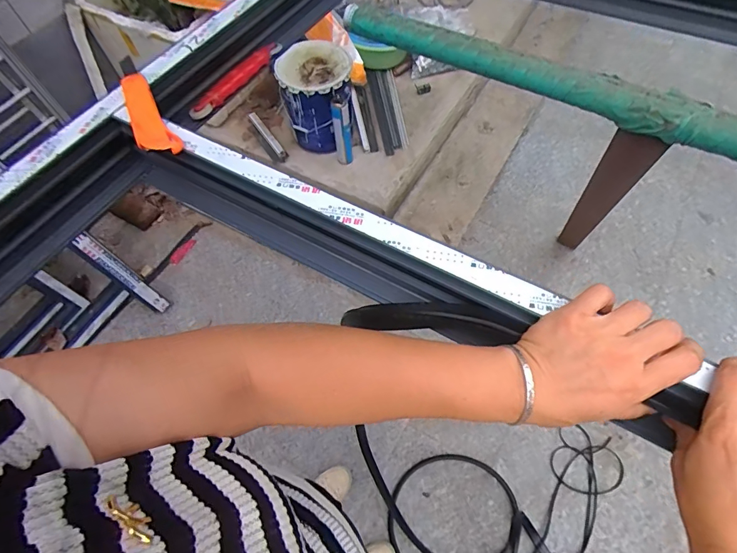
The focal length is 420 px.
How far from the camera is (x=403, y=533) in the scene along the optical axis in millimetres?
1269

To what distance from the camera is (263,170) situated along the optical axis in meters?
0.446

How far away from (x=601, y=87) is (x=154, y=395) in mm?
691

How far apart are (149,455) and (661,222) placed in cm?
208.8

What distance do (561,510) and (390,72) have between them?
6.216ft

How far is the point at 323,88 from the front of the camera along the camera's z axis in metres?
1.542

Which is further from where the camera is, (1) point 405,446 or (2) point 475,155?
(2) point 475,155

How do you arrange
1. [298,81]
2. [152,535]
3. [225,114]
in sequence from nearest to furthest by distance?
[152,535] → [298,81] → [225,114]

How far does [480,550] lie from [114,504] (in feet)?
4.351

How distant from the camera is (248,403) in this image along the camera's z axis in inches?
12.03

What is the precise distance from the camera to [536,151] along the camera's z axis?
6.465ft

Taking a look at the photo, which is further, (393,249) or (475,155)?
(475,155)

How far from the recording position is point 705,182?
183.1 cm

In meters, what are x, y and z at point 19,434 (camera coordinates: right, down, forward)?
(-0.168, 0.076, 0.203)

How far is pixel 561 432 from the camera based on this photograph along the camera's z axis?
137.8cm

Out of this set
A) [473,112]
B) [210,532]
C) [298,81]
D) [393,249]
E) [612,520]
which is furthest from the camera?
[473,112]

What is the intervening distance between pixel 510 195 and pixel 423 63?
78.1 centimetres

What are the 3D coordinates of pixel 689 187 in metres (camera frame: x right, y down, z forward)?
(1.408, -0.392, 1.847)

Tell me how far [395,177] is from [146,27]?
1227 mm

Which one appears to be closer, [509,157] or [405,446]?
[405,446]

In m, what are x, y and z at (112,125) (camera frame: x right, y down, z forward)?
(-0.316, -0.187, 0.519)

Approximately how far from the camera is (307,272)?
1.673m

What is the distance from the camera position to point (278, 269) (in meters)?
1.703
